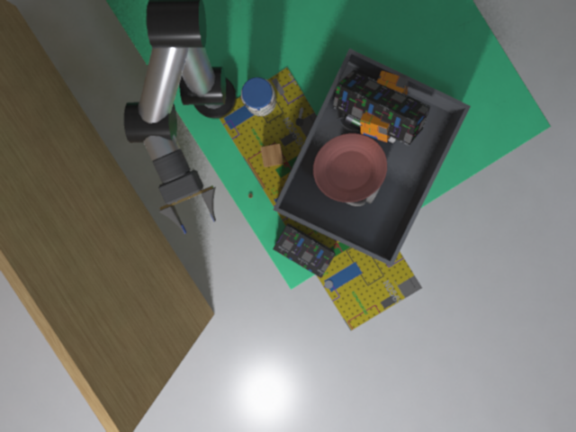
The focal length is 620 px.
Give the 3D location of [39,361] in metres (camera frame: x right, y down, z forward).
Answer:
(-0.875, 0.511, 2.184)

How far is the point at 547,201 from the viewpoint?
2.106m

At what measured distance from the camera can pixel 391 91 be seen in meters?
1.362

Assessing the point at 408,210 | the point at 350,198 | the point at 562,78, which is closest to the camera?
the point at 350,198

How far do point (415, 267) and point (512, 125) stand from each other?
29.41 inches

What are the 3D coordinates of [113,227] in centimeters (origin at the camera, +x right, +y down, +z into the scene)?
(-47.9, 3.1, 170.8)

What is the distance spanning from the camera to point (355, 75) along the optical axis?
4.554ft

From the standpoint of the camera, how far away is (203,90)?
4.216 feet

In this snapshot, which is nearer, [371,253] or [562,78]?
[371,253]

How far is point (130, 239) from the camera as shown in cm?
178.2

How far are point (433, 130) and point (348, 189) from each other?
0.279 metres

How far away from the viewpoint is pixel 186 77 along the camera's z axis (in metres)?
1.228

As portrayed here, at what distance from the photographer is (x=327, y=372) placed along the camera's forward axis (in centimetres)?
215.8

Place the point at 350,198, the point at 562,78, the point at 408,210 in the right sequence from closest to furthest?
the point at 350,198 < the point at 408,210 < the point at 562,78

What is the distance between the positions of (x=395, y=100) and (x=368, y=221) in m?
0.322

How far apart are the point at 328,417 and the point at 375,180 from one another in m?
1.102

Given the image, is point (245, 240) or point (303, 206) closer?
point (303, 206)

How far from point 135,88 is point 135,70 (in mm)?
61

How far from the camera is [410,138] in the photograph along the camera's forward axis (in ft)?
4.376

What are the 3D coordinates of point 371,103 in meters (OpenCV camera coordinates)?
(0.179, -0.243, 1.338)

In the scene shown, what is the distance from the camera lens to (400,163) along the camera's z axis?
151.3 cm

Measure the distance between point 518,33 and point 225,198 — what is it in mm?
1132

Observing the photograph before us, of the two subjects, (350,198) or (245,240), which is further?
(245,240)
